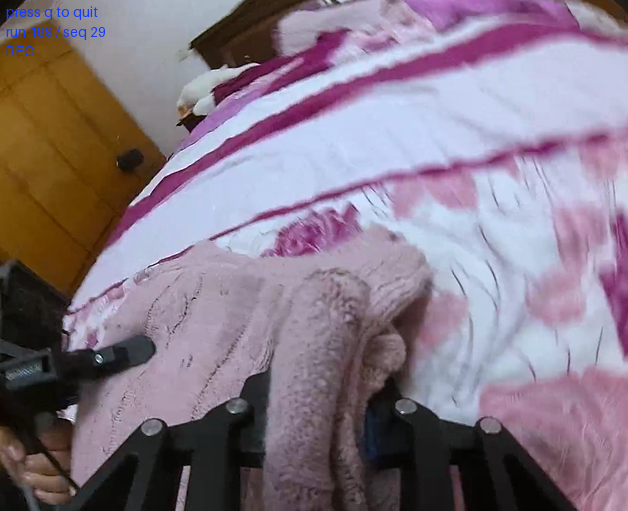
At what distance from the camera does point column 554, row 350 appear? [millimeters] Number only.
78
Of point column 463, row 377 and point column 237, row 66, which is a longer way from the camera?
point column 237, row 66
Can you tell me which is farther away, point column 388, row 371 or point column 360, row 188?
point column 360, row 188
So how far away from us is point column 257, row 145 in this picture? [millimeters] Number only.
403
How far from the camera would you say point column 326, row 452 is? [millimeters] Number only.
62
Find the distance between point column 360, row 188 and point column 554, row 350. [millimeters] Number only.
172
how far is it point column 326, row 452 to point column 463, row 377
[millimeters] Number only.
64
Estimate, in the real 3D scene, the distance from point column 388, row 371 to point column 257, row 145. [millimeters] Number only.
392
